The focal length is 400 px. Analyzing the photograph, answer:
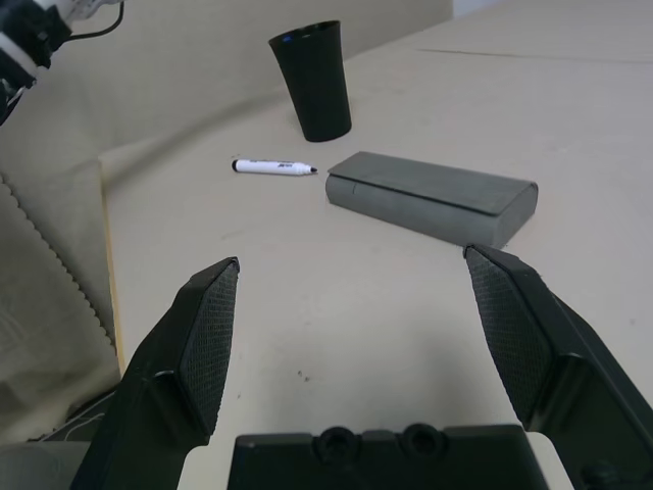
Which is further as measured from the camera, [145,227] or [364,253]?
[145,227]

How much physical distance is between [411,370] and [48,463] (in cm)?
36.2

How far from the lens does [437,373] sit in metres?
0.19

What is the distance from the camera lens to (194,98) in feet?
3.02

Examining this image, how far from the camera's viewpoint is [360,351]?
20.6 centimetres

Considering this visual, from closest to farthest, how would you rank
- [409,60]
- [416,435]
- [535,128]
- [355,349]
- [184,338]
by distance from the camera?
[416,435]
[184,338]
[355,349]
[535,128]
[409,60]

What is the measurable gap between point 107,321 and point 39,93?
1.778 feet

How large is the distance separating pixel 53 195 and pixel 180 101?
33.7 centimetres

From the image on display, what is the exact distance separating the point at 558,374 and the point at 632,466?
1.7 cm

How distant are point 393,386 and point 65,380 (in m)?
1.06

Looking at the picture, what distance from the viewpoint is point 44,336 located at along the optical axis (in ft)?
3.00

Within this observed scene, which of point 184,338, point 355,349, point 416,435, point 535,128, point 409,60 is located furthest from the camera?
point 409,60

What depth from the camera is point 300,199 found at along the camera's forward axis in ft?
1.14

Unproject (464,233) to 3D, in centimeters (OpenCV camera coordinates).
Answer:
(8.4, -0.7, 23.6)

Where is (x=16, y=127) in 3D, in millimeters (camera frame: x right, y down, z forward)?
(-590, -227, 766)

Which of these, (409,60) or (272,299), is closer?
(272,299)

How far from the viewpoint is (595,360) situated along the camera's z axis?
74mm

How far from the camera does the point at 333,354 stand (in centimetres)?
20.9

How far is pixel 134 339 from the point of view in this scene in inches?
9.82

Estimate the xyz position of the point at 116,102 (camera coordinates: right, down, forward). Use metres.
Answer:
(-0.434, -0.300, 0.840)

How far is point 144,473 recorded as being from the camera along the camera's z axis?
7.5 cm

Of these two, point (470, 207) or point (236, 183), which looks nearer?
point (470, 207)

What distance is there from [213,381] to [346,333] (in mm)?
125
